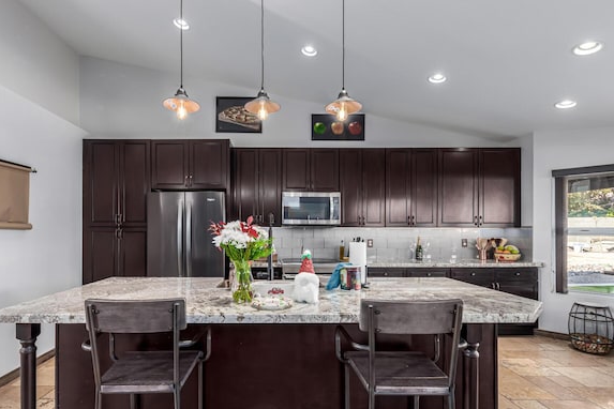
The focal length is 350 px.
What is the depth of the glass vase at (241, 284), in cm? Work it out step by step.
Opposite edges: (242, 260), (242, 303)
True span ≈ 24.0 cm
Apparent span = 303 − 260 = 43 px
Distance = focal length × true span / apparent span = 350 × 24.0 / 43 = 195.3 cm
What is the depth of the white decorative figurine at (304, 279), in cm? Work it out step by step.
Opposite edges: (310, 250), (304, 303)
True span ≈ 28.7 cm
Apparent span = √((310 − 304)² + (303 − 250)²) = 53 px
Distance = focal length × true span / apparent span = 350 × 28.7 / 53 = 189.5 cm
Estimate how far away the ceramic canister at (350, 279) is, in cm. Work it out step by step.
Opposite edges: (350, 265), (350, 290)
True span ≈ 15.4 cm
Apparent span = 290 − 265 = 25 px
Distance = focal length × true span / apparent span = 350 × 15.4 / 25 = 215.6 cm
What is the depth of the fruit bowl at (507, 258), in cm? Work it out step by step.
Opposite edges: (495, 257), (520, 257)
True span ≈ 32.5 cm
Apparent span = 520 − 495 = 25 px
Distance = focal length × true span / apparent span = 350 × 32.5 / 25 = 455.0 cm
